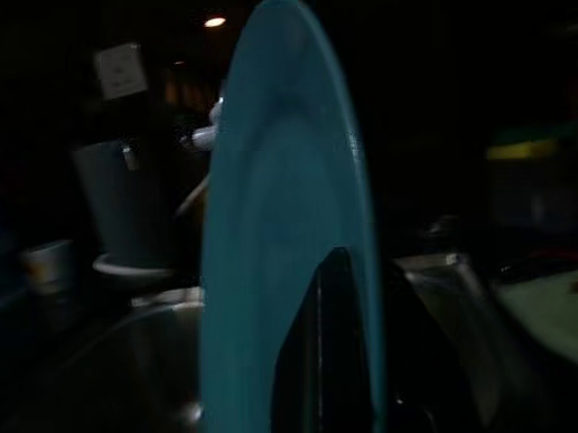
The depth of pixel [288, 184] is 16.1 cm.
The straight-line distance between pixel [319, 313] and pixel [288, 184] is 8.8 cm.
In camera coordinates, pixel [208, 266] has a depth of 21.9 cm.
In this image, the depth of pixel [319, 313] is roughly 7.8 cm.
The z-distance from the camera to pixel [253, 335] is 19.7 cm.
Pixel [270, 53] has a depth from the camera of 14.8 cm.
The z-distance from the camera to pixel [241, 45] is 16.9 cm.
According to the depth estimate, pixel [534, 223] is 55.1 cm from the camera.
